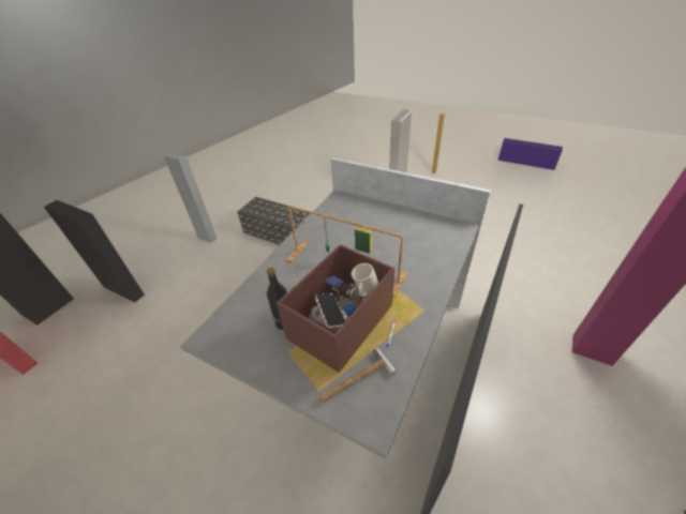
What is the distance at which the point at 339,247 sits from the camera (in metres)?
1.444

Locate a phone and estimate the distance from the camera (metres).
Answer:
(330,311), 1.262 metres

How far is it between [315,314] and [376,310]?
234mm

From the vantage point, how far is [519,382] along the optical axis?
193.4cm

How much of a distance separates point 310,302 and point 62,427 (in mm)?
1606

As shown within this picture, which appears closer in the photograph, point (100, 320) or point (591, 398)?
point (591, 398)

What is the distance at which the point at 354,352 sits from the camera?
132.0 centimetres

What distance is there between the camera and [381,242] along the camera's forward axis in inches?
70.60

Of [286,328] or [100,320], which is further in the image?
[100,320]

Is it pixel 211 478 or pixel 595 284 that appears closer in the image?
pixel 211 478

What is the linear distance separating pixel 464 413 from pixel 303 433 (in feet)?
3.527

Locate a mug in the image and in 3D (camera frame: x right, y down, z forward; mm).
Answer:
[367,283], at (90, 98, 1311)

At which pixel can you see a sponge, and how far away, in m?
(363, 240), 1.467 m

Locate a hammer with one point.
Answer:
[360, 375]

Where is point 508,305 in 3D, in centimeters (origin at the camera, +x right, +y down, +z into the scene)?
(109.4, 32.2, 232.8)

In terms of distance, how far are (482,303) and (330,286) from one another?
1.388m

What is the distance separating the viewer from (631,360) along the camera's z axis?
2000 mm

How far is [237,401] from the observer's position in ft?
6.348

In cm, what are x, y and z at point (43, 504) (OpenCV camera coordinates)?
(-137.3, 113.8, 161.5)

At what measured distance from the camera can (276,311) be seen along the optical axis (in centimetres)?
134.2

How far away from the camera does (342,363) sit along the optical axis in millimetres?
1259
